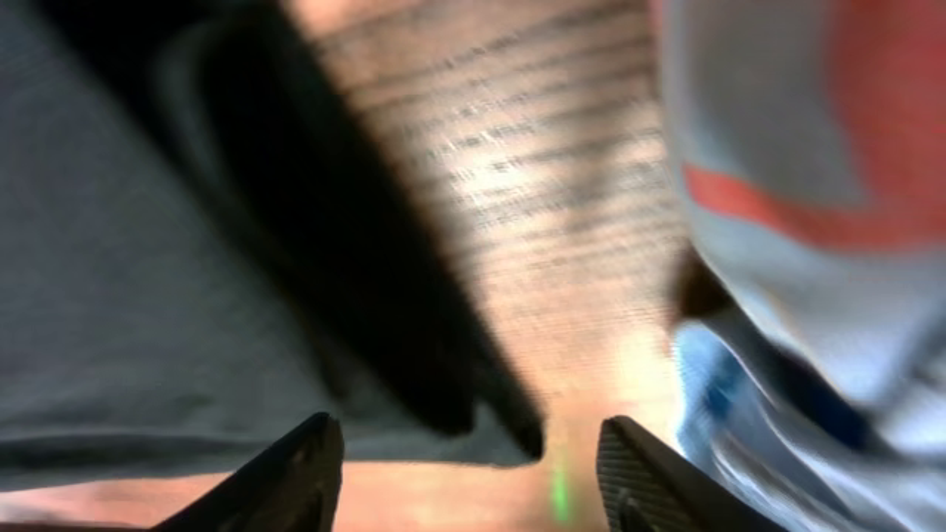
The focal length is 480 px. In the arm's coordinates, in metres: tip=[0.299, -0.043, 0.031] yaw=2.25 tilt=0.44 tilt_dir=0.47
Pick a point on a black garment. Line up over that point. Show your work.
Black garment: at (231, 300)
Where the gripper would land: (484, 282)
Gap right in the picture ~ -0.068 m
Gap up in the picture ~ -0.012 m
Picture right, in the arm's axes = (cos(yaw), sin(yaw)) = (cos(2.25), sin(2.25)) = (-0.628, 0.778)
Picture up, in the arm's axes = (-sin(yaw), cos(yaw)) = (-0.778, -0.628)
Move = gap right * picture right + gap up * picture up = -0.068 * (-0.628, 0.778) + (-0.012) * (-0.778, -0.628) = (0.052, -0.045) m
Goal = tip + move = (0.299, -0.043) + (0.052, -0.045) = (0.351, -0.088) m
Length of the move = sqrt(0.052**2 + (-0.045)**2) = 0.069 m
Lined up to begin with (within 0.02 m)? 0.069 >= 0.02, so no
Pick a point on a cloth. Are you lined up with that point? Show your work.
Cloth: at (787, 215)
Where the gripper would land: (484, 282)
Gap right in the picture ~ 0.029 m
Gap up in the picture ~ 0.064 m
Picture right, in the arm's axes = (cos(yaw), sin(yaw)) = (cos(2.25), sin(2.25)) = (-0.628, 0.778)
Picture up, in the arm's axes = (-sin(yaw), cos(yaw)) = (-0.778, -0.628)
Move = gap right * picture right + gap up * picture up = 0.029 * (-0.628, 0.778) + 0.064 * (-0.778, -0.628) = (-0.068, -0.018) m
Goal = tip + move = (0.299, -0.043) + (-0.068, -0.018) = (0.231, -0.061) m
Length of the move = sqrt((-0.068)**2 + (-0.018)**2) = 0.070 m
Lined up (within 0.02 m)? 0.070 >= 0.02, so no
